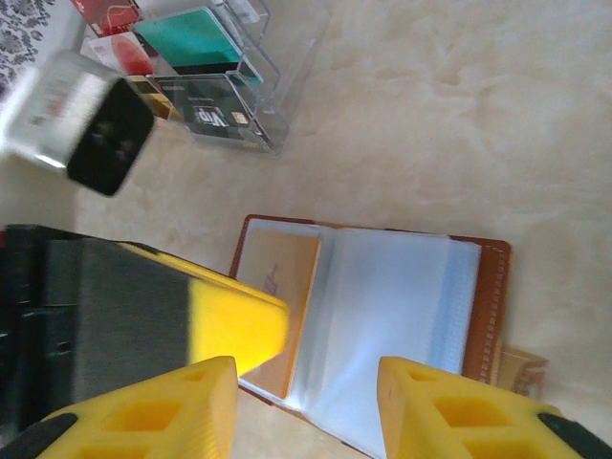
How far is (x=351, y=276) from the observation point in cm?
18.4

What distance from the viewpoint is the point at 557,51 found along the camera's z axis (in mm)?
162

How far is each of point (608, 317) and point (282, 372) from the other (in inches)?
5.57

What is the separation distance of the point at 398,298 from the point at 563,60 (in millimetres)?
125

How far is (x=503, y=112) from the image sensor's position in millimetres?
169

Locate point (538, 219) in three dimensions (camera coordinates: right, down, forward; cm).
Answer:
(9.5, -0.6, 15.2)

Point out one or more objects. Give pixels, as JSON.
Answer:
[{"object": "clear plastic tray", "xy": [271, 124]}]

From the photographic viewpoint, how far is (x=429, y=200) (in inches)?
7.12

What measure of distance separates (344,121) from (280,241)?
0.08 m

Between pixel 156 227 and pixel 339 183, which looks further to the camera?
pixel 156 227

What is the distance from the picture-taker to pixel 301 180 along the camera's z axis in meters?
0.23

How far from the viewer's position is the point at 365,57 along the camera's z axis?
22.5cm

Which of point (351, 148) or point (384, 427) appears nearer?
point (384, 427)

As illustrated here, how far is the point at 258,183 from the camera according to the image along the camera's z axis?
25.5 centimetres

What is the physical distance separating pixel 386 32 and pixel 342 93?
0.04 meters

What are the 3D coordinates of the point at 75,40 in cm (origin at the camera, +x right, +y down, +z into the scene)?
(-36.8, -30.7, 59.2)

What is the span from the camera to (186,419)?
62 mm
